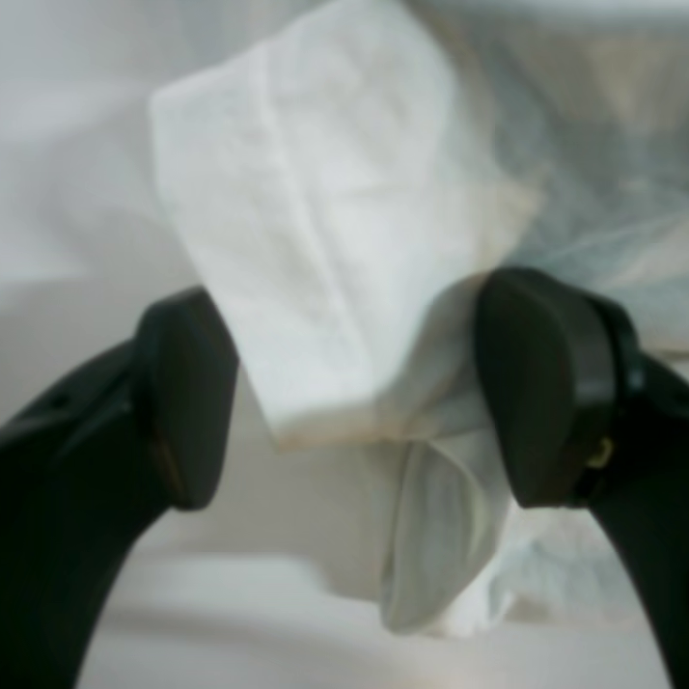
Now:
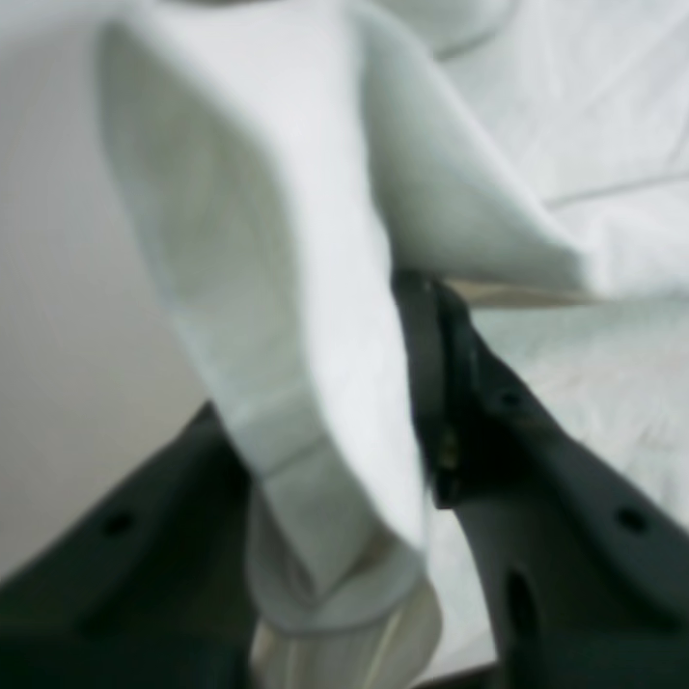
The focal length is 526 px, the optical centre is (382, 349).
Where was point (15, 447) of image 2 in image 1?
hidden
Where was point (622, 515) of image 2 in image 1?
on the gripper
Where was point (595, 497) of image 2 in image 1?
on the gripper
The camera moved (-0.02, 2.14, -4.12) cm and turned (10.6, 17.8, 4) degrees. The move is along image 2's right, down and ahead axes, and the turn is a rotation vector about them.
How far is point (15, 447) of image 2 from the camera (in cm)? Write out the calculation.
Match in image 1: hidden, so can't triangulate
Estimated depth ≈ 15.3 cm
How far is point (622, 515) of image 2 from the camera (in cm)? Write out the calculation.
Match in image 1: it moves with the camera, so can't triangulate
Estimated depth ≈ 6.5 cm
